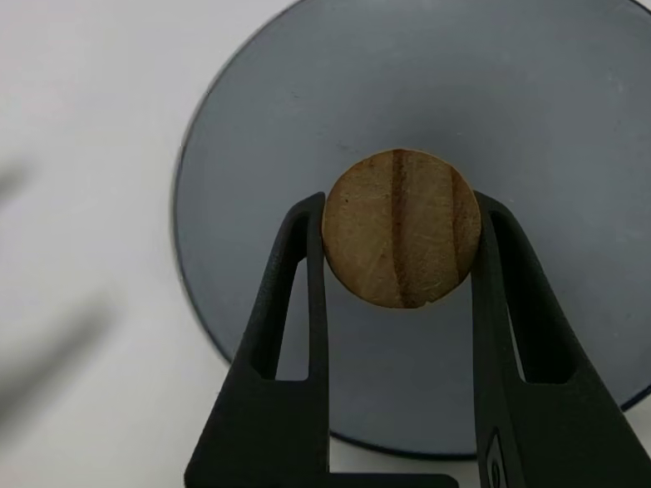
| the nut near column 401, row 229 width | 3.5cm |
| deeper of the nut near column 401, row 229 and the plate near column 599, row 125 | the plate |
